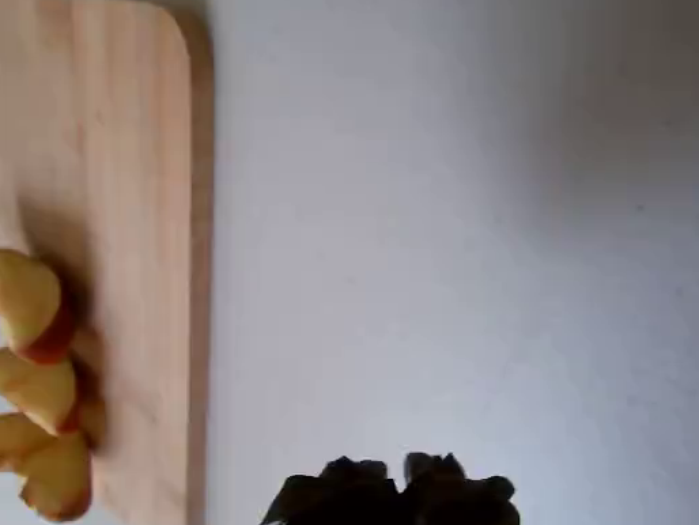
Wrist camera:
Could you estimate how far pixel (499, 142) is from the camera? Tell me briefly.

Approximately 4.3 inches.

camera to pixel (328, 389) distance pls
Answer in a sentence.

Pixel (328, 389) sits about 6.1 inches away.

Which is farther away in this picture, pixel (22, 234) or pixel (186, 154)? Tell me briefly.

Farther: pixel (22, 234)

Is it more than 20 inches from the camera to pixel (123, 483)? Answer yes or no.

No

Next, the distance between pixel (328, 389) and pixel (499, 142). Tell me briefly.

Roughly 3.6 inches.

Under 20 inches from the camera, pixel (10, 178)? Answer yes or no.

Yes

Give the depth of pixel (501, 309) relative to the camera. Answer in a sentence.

The camera is 4.8 inches from pixel (501, 309).

